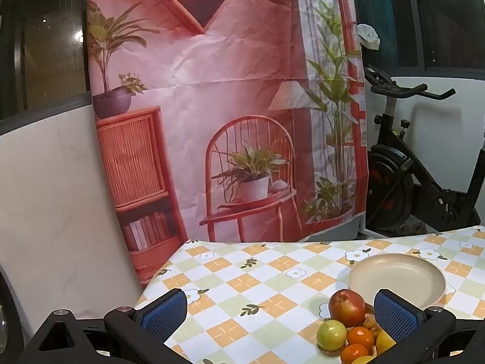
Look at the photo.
Which lies at the greater depth: the exercise bike near (401, 187) or the beige plate near (414, 279)?
Answer: The exercise bike.
Could you tell me the width of the red apple near (347, 307) (inches)? Roughly is fine.
Answer: My estimate is 2 in.
Give the depth of the red apple near (347, 307) relative to the camera. I need it in inches. Roughly is fine.
Answer: The camera is 17 in from the red apple near (347, 307).
distance from the beige plate near (414, 279) to the exercise bike near (401, 187) (inches)? Roughly is fine.
Answer: 42 in
